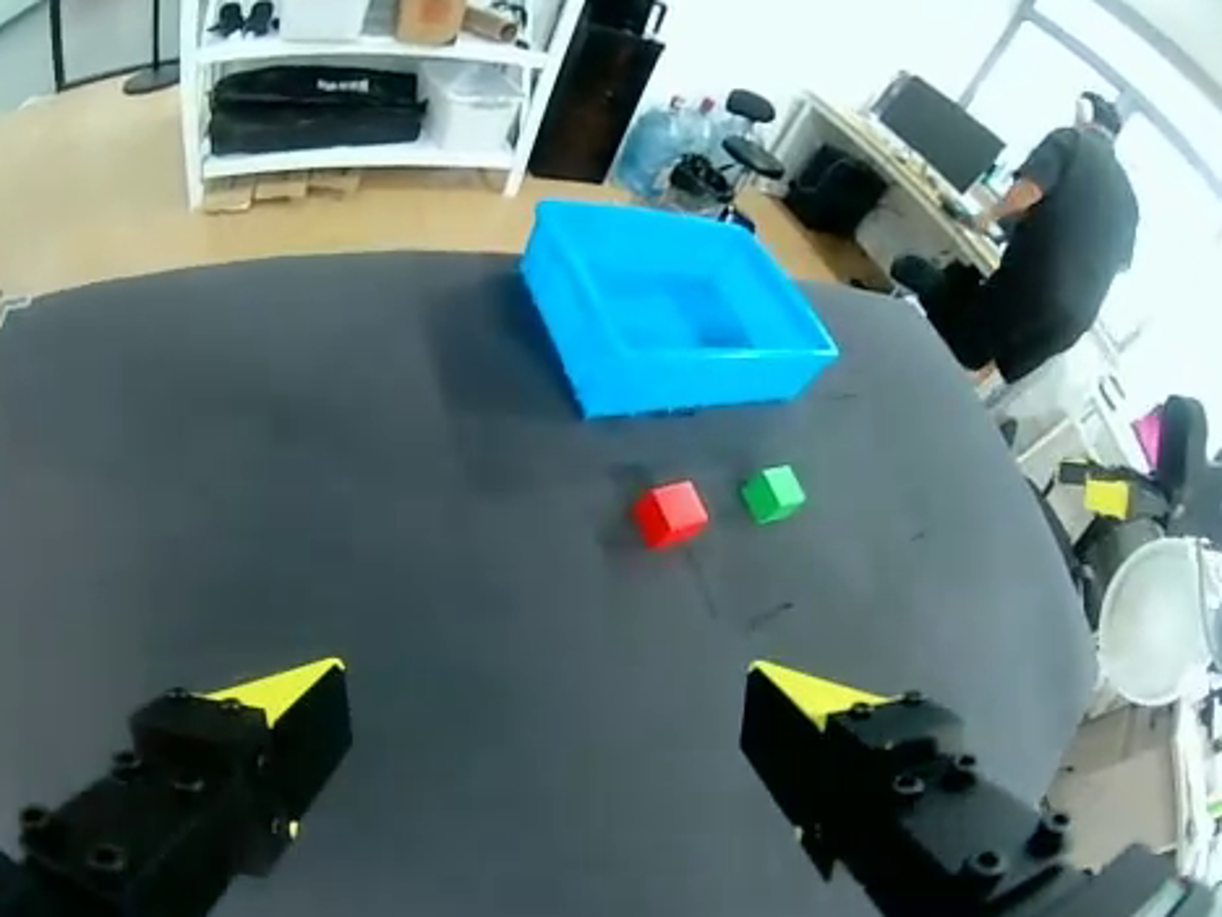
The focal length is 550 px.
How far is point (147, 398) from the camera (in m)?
0.277
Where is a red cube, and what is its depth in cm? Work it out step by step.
Pixel: (672, 513)
Edge pixels: (639, 526), (702, 501)
Size in the image = √((702 - 639)² + (526 - 501)²) = 68 px
True size ≈ 4.2 cm
Depth = focal length × true size / size in the image = 550 × 4.2 / 68 = 34.0 cm
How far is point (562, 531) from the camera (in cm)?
32.4
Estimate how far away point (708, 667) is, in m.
0.303
